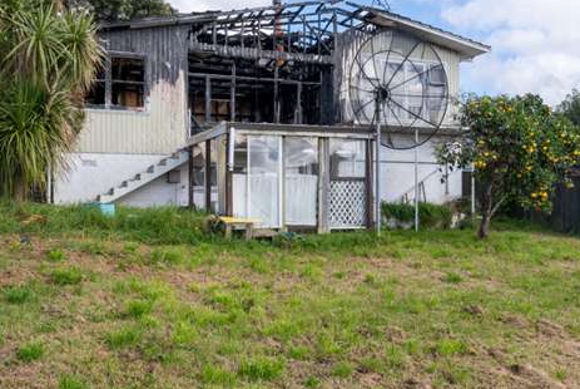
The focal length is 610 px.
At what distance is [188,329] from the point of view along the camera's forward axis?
207 inches

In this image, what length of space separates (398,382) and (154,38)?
12.7 metres

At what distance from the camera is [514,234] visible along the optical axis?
44.5 ft

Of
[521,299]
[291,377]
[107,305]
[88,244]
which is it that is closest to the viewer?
[291,377]

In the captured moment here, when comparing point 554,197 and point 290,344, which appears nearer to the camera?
point 290,344

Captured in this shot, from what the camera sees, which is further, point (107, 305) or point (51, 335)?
point (107, 305)

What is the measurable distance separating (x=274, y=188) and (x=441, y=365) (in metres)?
7.28

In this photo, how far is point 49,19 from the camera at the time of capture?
11.1 m

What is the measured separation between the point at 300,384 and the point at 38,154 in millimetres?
7964

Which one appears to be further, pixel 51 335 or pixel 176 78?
pixel 176 78

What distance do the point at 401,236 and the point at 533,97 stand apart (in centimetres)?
369

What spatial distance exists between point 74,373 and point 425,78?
15254 mm

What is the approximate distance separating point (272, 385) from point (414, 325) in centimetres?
209

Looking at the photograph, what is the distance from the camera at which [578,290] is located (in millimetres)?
7783

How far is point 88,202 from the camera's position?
44.5 feet

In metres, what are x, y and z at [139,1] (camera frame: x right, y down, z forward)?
(-6.70, -8.57, 27.22)

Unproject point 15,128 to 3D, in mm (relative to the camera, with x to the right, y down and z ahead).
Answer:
(-4708, -1128, 10468)

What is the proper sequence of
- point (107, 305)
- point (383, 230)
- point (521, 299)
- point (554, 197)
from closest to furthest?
point (107, 305)
point (521, 299)
point (383, 230)
point (554, 197)

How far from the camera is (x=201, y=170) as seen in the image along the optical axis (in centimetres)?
1517

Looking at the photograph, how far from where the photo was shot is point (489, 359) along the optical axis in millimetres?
4945

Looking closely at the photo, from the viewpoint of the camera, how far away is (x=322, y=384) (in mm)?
4301

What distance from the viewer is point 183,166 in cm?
1529

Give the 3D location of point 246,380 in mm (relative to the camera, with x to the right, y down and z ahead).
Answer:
(-310, 1317, 4302)
